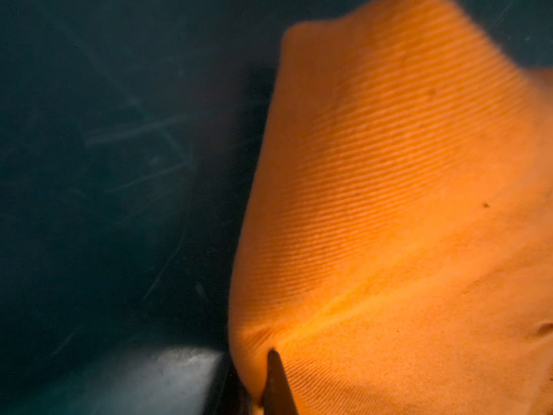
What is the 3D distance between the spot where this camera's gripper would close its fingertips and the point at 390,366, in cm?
6.4

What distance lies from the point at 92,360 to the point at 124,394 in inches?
0.76

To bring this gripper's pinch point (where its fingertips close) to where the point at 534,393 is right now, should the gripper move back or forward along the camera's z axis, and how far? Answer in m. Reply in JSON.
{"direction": "forward", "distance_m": 0.059}

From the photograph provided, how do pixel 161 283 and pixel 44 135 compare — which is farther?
pixel 161 283

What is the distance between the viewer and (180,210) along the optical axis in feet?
0.232

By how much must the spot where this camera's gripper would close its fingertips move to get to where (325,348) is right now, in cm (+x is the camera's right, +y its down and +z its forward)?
(2.6, 0.4, 0.6)

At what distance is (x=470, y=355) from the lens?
4.95 inches

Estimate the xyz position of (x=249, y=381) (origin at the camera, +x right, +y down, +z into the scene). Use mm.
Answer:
(-9, 52, 72)

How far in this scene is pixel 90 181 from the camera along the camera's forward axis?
60mm

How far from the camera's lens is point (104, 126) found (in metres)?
0.058

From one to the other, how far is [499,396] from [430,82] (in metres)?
0.184

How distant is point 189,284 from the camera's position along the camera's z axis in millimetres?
79

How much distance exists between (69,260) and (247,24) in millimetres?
80

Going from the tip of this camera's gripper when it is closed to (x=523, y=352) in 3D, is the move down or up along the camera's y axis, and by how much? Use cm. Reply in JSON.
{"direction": "down", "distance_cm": 2.6}

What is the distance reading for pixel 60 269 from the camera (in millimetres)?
62

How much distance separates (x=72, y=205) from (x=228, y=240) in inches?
1.77

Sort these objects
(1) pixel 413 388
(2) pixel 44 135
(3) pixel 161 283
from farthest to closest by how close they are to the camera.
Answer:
(1) pixel 413 388, (3) pixel 161 283, (2) pixel 44 135

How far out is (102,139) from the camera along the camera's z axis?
58mm

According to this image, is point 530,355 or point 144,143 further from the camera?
point 530,355

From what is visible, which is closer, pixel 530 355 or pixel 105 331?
pixel 105 331

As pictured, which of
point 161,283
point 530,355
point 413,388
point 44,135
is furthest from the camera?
point 530,355

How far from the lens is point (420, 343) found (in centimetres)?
11.2

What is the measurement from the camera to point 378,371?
4.33 inches

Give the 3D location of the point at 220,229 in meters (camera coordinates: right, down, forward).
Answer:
(-0.019, 0.007, 0.078)

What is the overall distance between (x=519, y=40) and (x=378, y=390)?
0.154m

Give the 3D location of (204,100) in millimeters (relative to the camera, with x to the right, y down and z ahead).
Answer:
(-21, -29, 65)

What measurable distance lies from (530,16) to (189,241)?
0.157 m
